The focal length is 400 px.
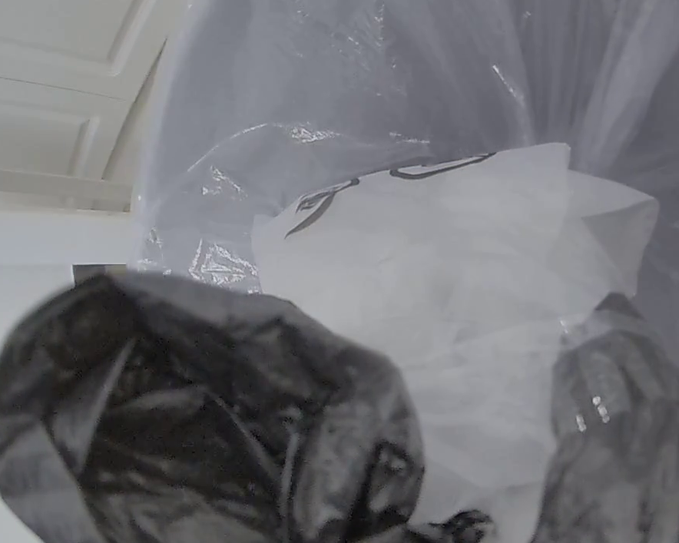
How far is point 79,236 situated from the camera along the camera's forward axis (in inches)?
7.49

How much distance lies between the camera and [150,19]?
542mm

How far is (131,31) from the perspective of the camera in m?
0.549

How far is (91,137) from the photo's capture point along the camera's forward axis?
0.713 metres

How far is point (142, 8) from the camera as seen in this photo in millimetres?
519
